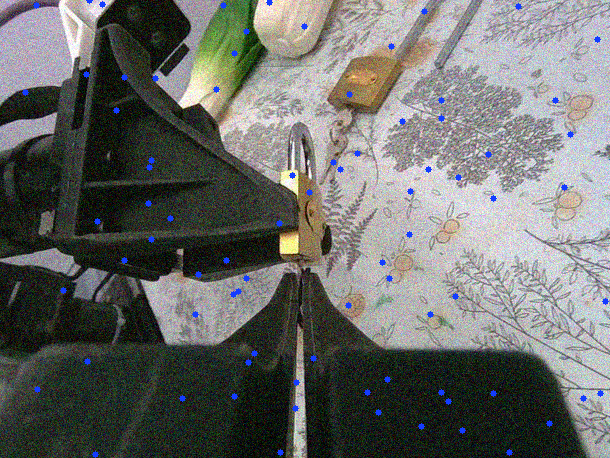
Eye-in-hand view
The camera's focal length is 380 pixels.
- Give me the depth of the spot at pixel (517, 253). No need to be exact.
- ~196 millimeters
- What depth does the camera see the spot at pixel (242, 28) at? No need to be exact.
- ~456 millimeters
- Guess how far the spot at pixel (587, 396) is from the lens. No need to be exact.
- ~156 millimeters
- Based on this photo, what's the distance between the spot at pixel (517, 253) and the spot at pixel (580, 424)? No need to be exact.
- ~81 millimeters
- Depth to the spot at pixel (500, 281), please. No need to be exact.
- ~196 millimeters
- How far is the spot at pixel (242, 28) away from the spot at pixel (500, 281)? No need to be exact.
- ~420 millimeters
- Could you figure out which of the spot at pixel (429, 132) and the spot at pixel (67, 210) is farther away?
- the spot at pixel (429, 132)
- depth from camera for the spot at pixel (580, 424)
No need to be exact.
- ~154 millimeters
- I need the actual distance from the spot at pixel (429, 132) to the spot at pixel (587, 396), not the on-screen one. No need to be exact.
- ~181 millimeters
